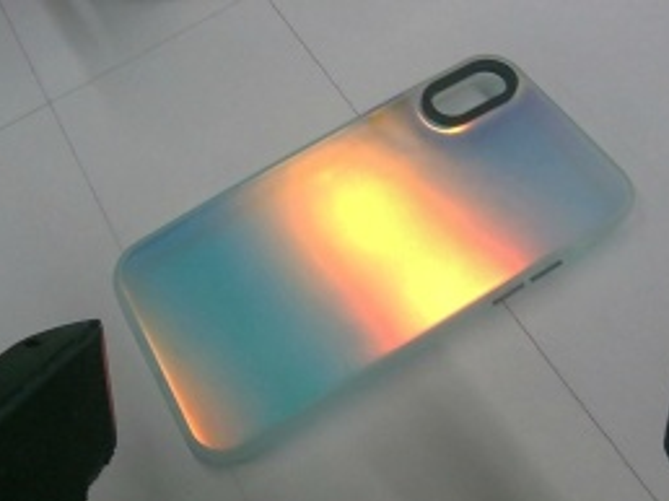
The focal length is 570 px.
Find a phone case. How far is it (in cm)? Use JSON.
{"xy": [439, 203], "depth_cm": 17.7}
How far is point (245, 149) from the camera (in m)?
0.20
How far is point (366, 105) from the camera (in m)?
0.20
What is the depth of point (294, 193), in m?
0.18
